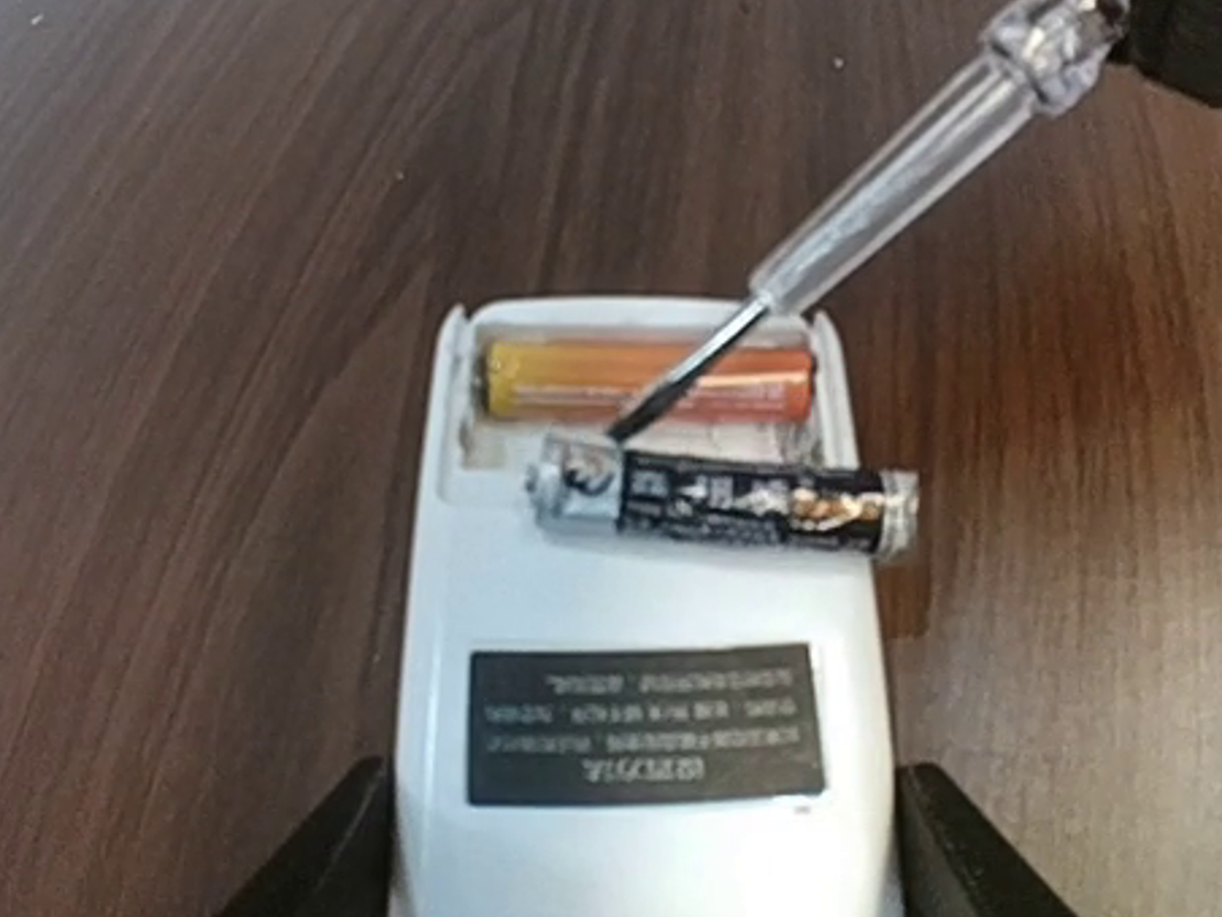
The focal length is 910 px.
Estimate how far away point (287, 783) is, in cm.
11.7
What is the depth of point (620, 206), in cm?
16.5
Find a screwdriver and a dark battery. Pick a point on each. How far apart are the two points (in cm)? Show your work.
Screwdriver: pixel (1053, 36), depth ≈ 8.2 cm
Dark battery: pixel (596, 488), depth ≈ 10.1 cm
Difference in the image plane ≈ 6.7 cm
Depth difference = 10.1 − 8.2 = 1.9 cm
Total distance = √(difference in the image plane² + depth difference²) = √(6.7² + 1.9²) = 7.0 cm
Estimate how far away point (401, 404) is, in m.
0.152
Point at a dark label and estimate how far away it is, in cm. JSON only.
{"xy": [566, 726], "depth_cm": 8.7}
